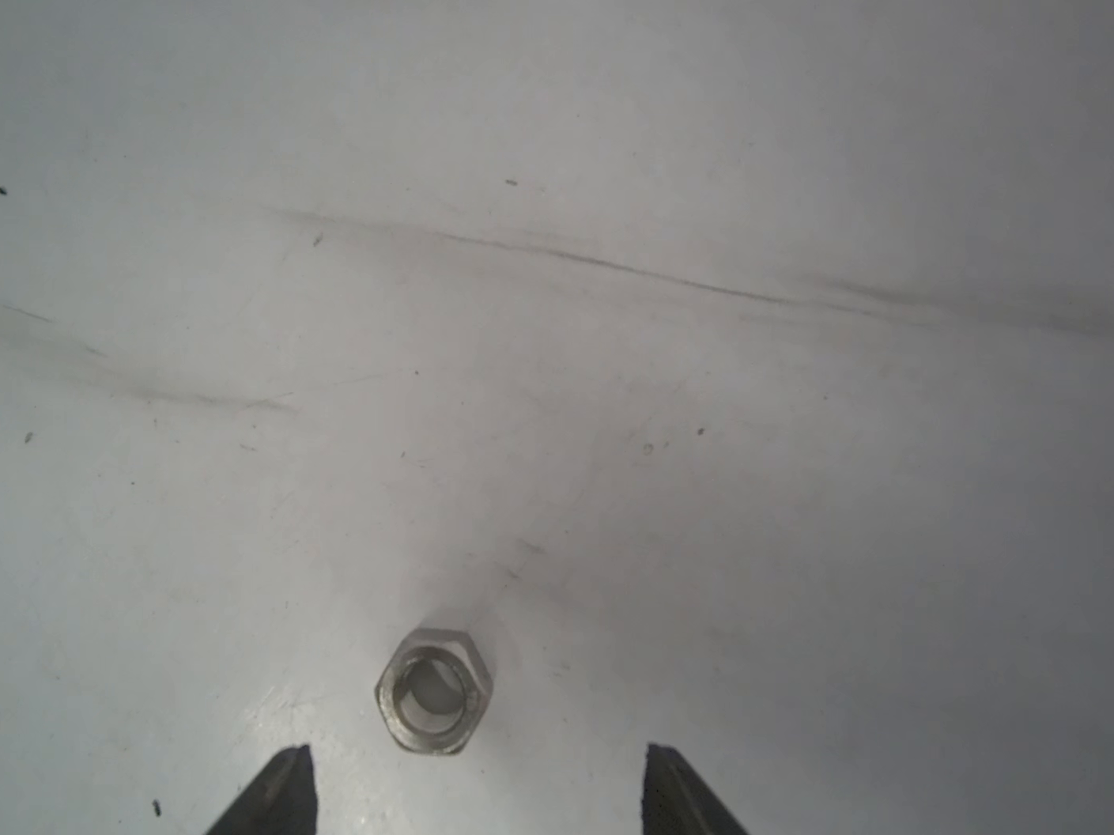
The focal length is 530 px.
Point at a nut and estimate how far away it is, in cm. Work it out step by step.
Pixel: (436, 680)
Edge pixels: (387, 665), (481, 716)
Size in pixels = √((481 − 387)² + (716 − 665)²) = 107 px
Actual size ≈ 2.4 cm
Depth = focal length × actual size / size in pixels = 530 × 2.4 / 107 = 11.9 cm
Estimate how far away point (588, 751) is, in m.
0.124
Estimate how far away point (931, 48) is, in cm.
12.3
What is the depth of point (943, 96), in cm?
12.2
